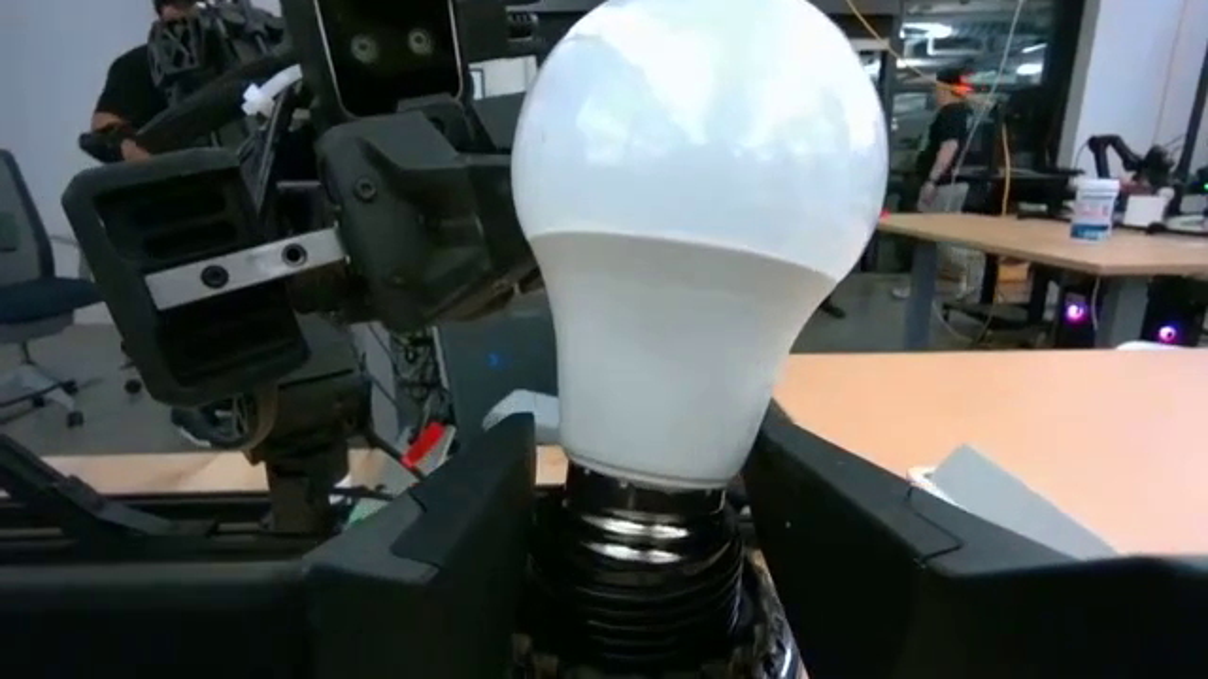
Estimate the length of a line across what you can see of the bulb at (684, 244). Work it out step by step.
Actual span ≈ 5.0 cm
Opposite edges: (531, 244), (865, 244)
Apparent span = 865 − 531 = 334 px
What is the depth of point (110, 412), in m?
2.582
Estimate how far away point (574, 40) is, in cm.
9.1
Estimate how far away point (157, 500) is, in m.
0.489
